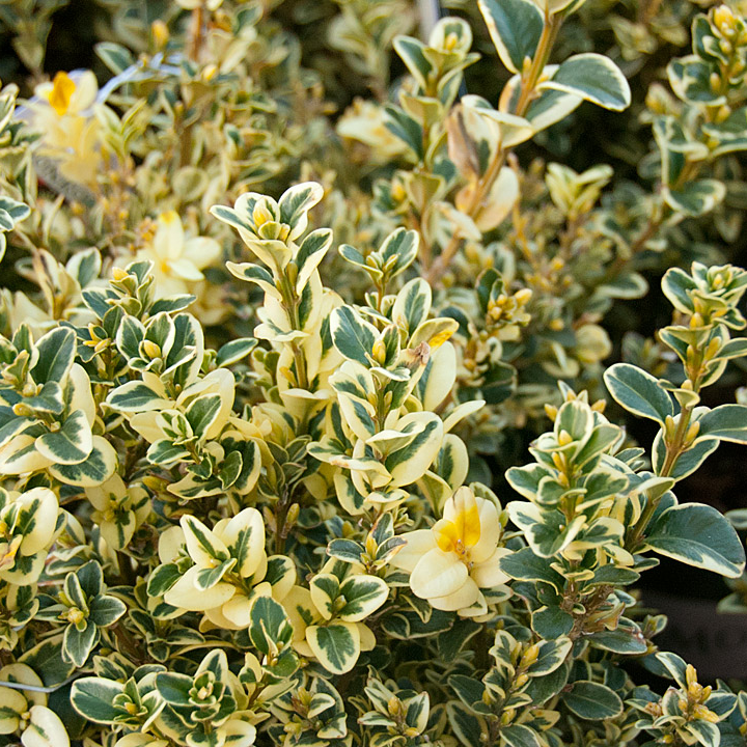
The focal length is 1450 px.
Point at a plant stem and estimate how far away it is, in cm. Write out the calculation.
Pixel: (499, 156)
Edges: (433, 286), (559, 19)
Span in pixels = sqrt((559 - 433)^2 + (286 - 19)^2) = 295 px
Physical span ≈ 7.7 cm
Distance from the camera = focal length * physical span / span in pixels = 1450 * 7.7 / 295 = 37.8 cm
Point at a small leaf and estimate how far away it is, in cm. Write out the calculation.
Pixel: (697, 538)
Edges: (654, 521), (745, 558)
Span in pixels = sqrt((745 - 654)^2 + (558 - 521)^2) = 98 px
Physical span ≈ 2.1 cm
Distance from the camera = focal length * physical span / span in pixels = 1450 * 2.1 / 98 = 31.1 cm
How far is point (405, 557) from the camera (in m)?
0.30
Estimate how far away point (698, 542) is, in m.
0.30
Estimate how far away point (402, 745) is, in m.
0.31
